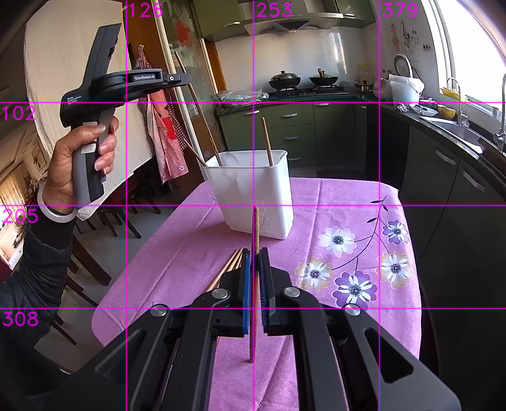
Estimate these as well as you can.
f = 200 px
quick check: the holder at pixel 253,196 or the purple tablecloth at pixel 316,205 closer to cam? holder
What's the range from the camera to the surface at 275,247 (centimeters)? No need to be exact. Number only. 36
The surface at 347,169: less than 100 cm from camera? no
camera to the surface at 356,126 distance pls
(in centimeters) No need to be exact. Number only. 149
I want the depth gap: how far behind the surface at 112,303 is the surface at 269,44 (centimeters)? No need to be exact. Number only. 126
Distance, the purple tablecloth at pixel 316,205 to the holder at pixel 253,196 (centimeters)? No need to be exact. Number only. 18
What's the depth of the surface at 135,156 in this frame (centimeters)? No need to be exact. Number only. 109
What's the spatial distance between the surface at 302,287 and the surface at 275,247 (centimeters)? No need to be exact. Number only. 10
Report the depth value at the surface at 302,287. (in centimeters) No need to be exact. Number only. 28
